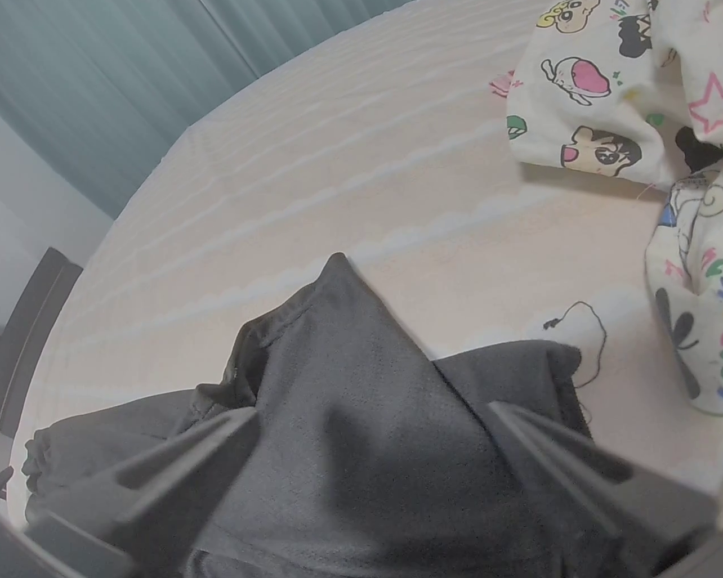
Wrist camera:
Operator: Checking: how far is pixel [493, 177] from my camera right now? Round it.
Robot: 16cm
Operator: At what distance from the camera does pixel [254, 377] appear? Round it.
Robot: 16cm
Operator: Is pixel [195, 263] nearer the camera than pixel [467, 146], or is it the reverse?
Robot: pixel [467, 146]
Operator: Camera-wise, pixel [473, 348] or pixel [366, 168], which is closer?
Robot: pixel [473, 348]
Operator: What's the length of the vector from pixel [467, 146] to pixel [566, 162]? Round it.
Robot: 9cm
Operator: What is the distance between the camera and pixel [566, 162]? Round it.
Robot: 11cm
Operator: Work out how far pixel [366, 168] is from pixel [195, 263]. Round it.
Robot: 20cm
